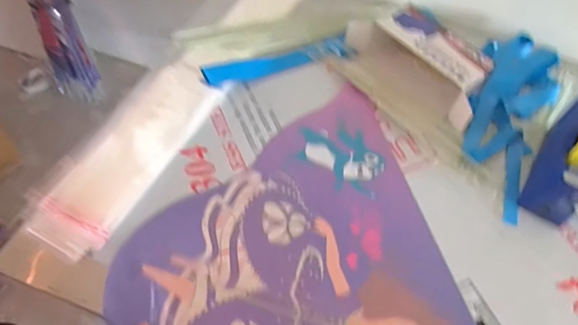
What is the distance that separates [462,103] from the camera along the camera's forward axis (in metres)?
0.699

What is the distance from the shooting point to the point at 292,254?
1.954 ft

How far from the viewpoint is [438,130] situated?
73.6cm

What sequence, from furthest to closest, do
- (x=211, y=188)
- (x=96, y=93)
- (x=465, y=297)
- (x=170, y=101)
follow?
(x=96, y=93) → (x=170, y=101) → (x=211, y=188) → (x=465, y=297)

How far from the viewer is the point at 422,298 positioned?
577mm

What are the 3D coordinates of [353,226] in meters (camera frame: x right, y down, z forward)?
(0.096, 0.095, 0.623)

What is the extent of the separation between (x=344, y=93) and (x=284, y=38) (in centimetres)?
17.0

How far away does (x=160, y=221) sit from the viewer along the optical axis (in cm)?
60.7

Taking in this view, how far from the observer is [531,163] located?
2.325 ft

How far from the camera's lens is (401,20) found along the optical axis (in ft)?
2.527

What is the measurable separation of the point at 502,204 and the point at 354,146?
24.8cm

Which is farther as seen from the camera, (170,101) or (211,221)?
(170,101)

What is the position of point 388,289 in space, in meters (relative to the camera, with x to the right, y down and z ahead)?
(0.137, 0.175, 0.577)

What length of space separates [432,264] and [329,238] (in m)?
0.150

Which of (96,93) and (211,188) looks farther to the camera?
(96,93)

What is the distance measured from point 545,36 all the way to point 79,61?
1.175 metres

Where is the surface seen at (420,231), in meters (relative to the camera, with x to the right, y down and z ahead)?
(0.195, 0.103, 0.625)

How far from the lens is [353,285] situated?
578 mm

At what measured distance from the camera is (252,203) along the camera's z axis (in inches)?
25.12

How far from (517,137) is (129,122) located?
2.152 ft

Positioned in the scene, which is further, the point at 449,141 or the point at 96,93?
the point at 96,93

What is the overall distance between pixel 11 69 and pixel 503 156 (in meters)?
1.413

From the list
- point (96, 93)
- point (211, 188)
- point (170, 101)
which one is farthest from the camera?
point (96, 93)
